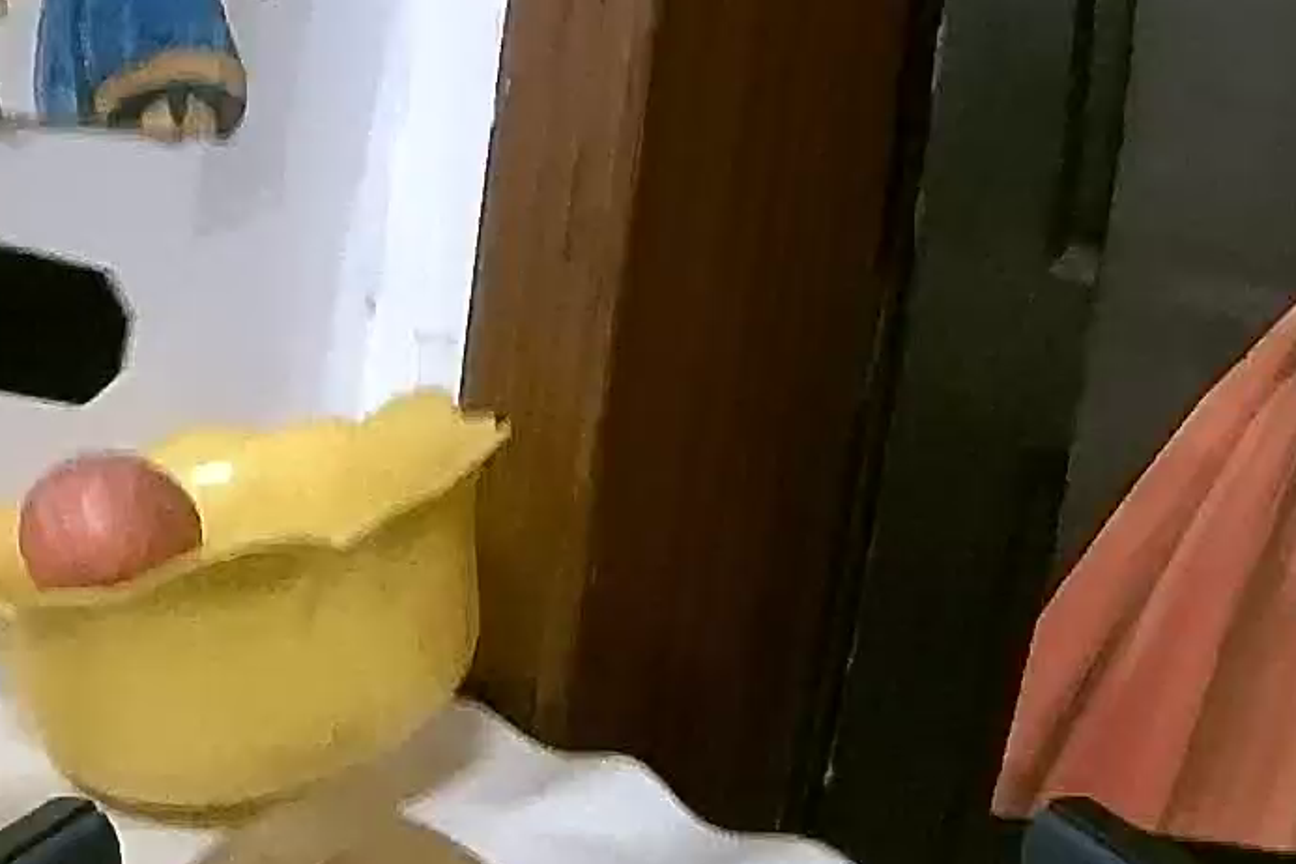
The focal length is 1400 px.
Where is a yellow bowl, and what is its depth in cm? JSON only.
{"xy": [290, 649], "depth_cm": 41.7}
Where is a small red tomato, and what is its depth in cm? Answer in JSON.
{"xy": [103, 522], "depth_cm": 49.1}
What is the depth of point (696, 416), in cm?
63.6
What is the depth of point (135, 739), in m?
0.42
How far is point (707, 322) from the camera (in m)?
0.63
